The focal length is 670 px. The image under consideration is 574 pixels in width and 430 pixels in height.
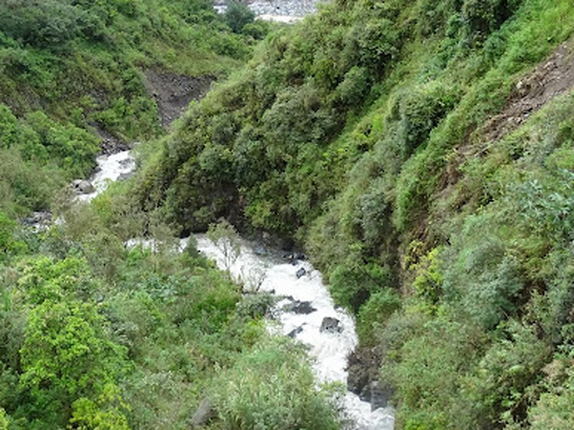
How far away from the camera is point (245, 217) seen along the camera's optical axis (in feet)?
105

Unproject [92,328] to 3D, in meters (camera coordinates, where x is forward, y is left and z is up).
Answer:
(12.55, 3.73, -2.18)

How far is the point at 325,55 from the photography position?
30.6m

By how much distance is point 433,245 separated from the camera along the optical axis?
18530 mm

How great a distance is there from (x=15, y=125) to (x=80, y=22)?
632 inches

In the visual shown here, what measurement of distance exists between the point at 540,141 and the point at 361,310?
9.07m

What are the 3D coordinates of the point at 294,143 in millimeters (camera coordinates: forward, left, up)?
(30080, -263, 3168)

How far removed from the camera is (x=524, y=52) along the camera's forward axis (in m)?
20.5

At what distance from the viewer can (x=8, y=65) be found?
49088 millimetres

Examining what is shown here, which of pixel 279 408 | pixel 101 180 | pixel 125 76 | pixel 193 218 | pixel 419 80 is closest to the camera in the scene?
pixel 279 408

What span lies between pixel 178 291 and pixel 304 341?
457 cm

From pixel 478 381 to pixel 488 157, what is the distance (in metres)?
7.33

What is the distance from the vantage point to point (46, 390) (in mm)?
11847

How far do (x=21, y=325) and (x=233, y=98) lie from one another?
76.2 feet

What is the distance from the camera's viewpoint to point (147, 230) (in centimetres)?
3081

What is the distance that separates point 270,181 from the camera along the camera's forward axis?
3082 centimetres

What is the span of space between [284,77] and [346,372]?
16.1m

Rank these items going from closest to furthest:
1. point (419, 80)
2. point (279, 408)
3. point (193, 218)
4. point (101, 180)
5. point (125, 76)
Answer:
point (279, 408)
point (419, 80)
point (193, 218)
point (101, 180)
point (125, 76)

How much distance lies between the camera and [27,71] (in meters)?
50.3

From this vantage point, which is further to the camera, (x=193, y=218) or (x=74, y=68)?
(x=74, y=68)

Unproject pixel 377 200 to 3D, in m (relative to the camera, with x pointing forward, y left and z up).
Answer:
(22.51, -2.92, 0.45)

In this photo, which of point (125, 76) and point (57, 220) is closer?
point (57, 220)

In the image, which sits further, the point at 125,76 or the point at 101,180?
the point at 125,76
